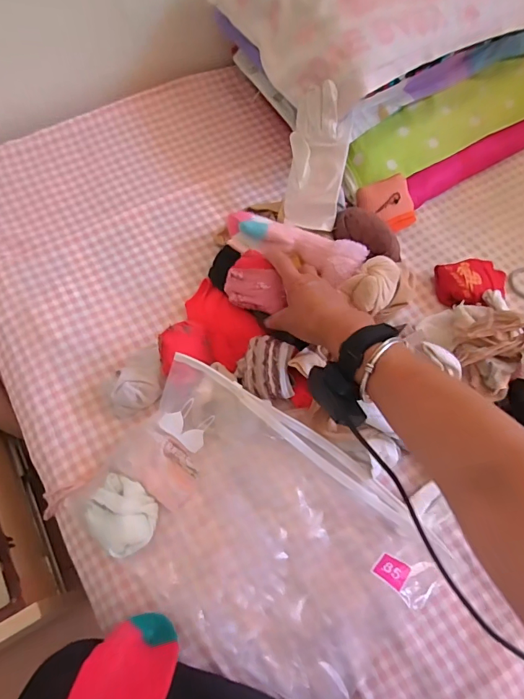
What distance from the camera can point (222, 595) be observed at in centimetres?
44.8

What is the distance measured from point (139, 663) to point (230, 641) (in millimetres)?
90

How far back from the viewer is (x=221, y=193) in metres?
0.662

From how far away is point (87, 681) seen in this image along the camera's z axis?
0.354 metres

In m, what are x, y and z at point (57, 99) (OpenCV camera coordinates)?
(-0.326, -0.398, 0.674)

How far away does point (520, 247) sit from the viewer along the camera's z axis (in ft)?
2.115

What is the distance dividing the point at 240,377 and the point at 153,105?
0.511 m

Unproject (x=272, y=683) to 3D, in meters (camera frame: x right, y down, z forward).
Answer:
(0.011, 0.336, 0.427)

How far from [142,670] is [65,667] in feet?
0.291

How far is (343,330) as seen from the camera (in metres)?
0.402

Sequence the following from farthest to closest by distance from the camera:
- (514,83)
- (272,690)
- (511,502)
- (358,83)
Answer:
1. (514,83)
2. (358,83)
3. (272,690)
4. (511,502)

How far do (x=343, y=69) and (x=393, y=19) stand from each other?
8.0 centimetres

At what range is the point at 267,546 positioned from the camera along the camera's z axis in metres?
0.467

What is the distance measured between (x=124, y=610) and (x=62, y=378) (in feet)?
0.914

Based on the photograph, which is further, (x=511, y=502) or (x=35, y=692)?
(x=35, y=692)

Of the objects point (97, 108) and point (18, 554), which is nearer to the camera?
point (18, 554)

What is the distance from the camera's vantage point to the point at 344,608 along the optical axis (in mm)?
450

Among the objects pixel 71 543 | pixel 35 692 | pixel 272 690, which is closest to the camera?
pixel 35 692

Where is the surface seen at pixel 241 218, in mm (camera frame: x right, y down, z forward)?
(-28, -181, 584)

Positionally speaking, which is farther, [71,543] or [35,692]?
[71,543]

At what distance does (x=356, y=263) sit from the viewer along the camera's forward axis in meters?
0.525

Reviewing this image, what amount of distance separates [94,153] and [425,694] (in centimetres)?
83.9

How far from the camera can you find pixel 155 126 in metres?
0.704
